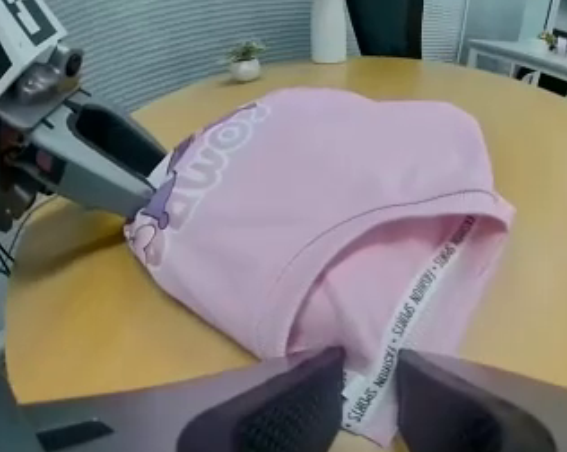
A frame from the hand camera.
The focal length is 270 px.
Input: From the camera's point of view, how much farther is the spot at (244, 85) than the white printed neck tape near (404, 327)? I need it in inches.
Output: Roughly 16.7 in.
Input: I want to know how far the spot at (521, 291) is from the camera. I need it in inches.
Output: Roughly 4.5 in.
Input: Can you tell how far the spot at (523, 307) is from the camera? I need it in inches.
Output: Roughly 4.2 in.
Input: Does the spot at (496, 33) or the spot at (216, 6) sit farther from the camera?
Output: The spot at (496, 33).
Input: Does the spot at (474, 395) or the spot at (198, 323) sit farther from the camera?
Output: The spot at (198, 323).
